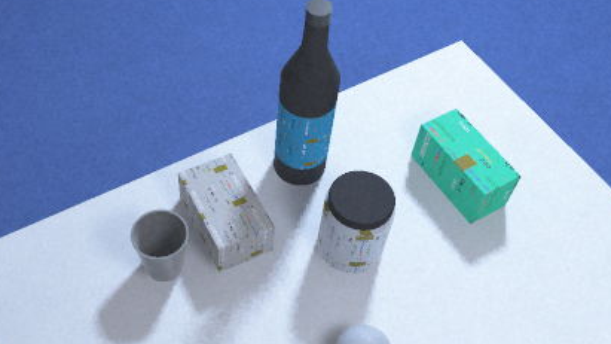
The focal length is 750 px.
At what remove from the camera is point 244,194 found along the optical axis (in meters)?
0.987

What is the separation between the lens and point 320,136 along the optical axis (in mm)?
995

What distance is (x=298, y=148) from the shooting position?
3.309 ft

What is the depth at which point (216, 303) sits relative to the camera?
0.958 m

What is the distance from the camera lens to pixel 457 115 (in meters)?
1.082

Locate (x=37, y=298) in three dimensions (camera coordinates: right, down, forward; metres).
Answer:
(-0.349, 0.165, 0.938)

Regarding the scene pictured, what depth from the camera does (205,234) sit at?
97.3cm

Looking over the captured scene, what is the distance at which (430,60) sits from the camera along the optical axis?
4.088 ft

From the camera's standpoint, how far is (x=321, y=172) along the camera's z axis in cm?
108.0

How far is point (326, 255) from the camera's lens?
990mm
